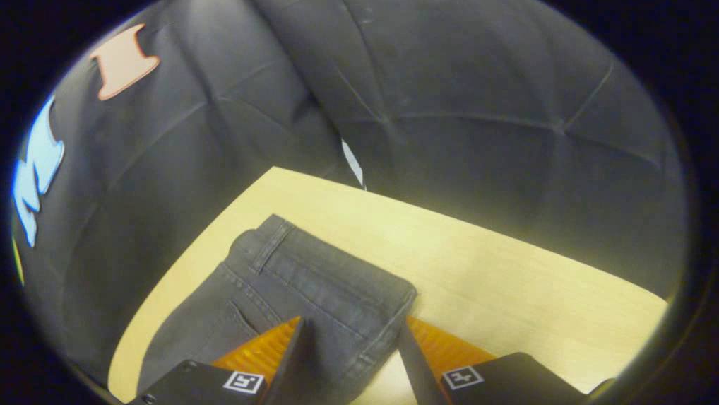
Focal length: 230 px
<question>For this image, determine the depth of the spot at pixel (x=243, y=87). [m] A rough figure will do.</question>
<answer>roughly 0.53m</answer>
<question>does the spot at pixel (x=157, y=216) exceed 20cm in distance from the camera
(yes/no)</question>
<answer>yes</answer>
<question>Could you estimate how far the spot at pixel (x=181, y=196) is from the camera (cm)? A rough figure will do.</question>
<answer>roughly 50cm</answer>
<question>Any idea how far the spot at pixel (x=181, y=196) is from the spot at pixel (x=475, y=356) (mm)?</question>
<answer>roughly 687mm</answer>
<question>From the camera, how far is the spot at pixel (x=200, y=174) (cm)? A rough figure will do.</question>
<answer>roughly 52cm</answer>
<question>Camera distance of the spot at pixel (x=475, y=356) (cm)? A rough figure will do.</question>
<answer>roughly 7cm</answer>
